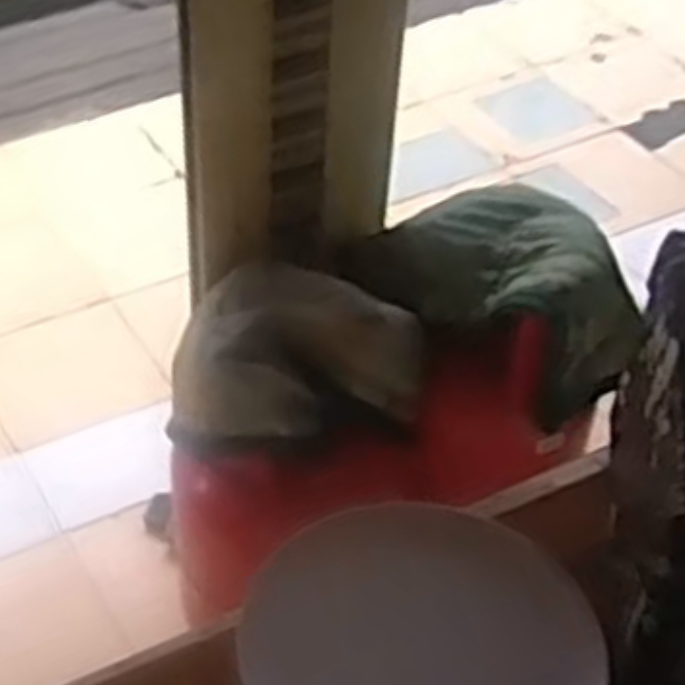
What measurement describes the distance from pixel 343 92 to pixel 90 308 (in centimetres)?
91.6

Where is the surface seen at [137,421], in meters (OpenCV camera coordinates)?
(-0.334, 0.127, 1.993)

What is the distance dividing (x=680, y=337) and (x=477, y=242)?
77.9 cm

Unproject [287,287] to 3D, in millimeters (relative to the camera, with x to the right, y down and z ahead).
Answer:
(-63, -60, 1394)

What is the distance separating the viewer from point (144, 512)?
184.6 centimetres

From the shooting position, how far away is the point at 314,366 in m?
1.396

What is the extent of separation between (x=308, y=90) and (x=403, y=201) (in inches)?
44.40

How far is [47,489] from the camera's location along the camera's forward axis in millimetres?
1914

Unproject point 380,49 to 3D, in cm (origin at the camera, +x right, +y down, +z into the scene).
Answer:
(3.8, -32.0, 145.0)

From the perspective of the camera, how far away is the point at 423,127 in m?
2.652

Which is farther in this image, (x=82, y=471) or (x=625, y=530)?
(x=82, y=471)

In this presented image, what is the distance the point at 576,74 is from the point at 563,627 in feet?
7.510

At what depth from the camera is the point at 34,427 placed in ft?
6.613

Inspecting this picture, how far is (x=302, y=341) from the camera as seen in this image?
138.8 centimetres

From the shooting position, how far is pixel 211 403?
137.0 cm

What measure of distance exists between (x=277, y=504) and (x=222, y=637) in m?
0.627

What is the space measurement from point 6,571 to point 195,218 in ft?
2.309

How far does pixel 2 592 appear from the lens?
1787mm

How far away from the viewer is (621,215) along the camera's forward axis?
8.396ft
